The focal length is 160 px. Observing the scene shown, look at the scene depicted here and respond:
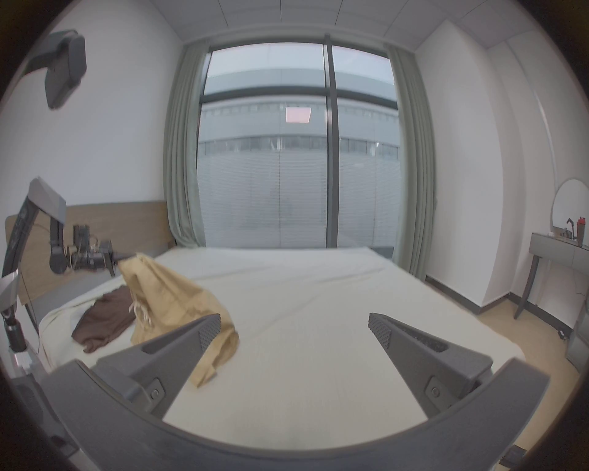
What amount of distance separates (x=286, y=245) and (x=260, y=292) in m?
0.93

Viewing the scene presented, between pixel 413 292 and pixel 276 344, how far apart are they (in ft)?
2.31

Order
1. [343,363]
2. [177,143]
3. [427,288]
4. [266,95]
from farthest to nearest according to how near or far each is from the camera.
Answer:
[266,95] > [177,143] > [427,288] > [343,363]

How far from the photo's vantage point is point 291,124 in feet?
4.60

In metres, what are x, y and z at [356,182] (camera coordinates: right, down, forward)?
(0.608, -0.517, 1.436)

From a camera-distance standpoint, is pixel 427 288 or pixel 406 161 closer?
pixel 427 288

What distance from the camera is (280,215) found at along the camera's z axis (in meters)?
1.58

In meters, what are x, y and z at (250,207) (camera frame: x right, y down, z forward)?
(-0.431, -0.288, 1.542)

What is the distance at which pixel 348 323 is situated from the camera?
512 mm

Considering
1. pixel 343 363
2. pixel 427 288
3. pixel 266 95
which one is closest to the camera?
pixel 343 363

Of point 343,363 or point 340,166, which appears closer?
point 343,363

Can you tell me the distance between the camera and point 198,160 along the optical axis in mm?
1403

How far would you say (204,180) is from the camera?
145.0 centimetres

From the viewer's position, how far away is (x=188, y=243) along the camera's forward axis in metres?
1.39

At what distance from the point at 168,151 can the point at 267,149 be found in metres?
0.98

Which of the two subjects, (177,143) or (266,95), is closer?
(177,143)

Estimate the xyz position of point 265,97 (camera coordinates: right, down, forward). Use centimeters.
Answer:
(-29.3, -146.2, 132.7)

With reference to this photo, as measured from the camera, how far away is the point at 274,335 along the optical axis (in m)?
0.47

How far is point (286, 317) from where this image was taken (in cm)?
55.8

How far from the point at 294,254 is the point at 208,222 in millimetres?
970

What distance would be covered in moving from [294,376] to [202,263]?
39.43 inches

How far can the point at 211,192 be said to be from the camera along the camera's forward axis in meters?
1.48

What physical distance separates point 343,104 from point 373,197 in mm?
1020
